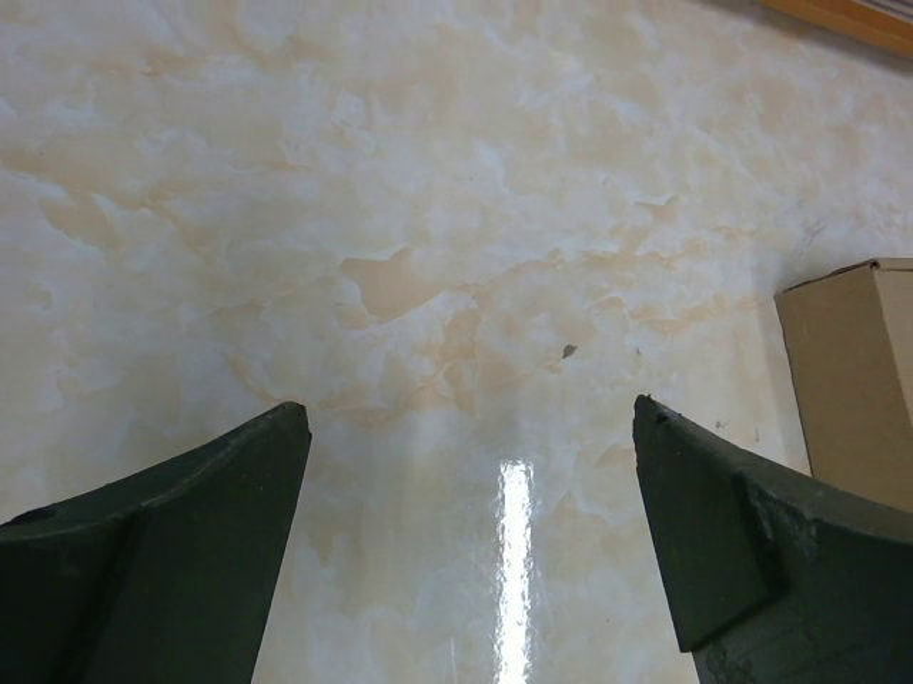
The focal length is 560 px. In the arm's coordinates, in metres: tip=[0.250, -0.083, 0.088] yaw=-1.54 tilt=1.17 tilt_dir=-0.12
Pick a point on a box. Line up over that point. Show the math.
Box: at (848, 319)
Where the gripper would land: (405, 440)
Error right in the image ≈ 0.202 m
Error up in the image ≈ 0.059 m
Image right, in the arm's axes = (cos(yaw), sin(yaw)) = (cos(-1.54), sin(-1.54)) = (0.031, -1.000)
Image up, in the arm's axes = (-sin(yaw), cos(yaw)) = (1.000, 0.031)
Move = error right × image right + error up × image up = 0.202 × (0.031, -1.000) + 0.059 × (1.000, 0.031) = (0.065, -0.200) m
Target = tip + move = (0.250, -0.083) + (0.065, -0.200) = (0.315, -0.283) m
Length of the move = √(0.065² + (-0.200)²) = 0.210 m
Lined up before the move (within 0.02 m)? 0.210 ≥ 0.02, so no
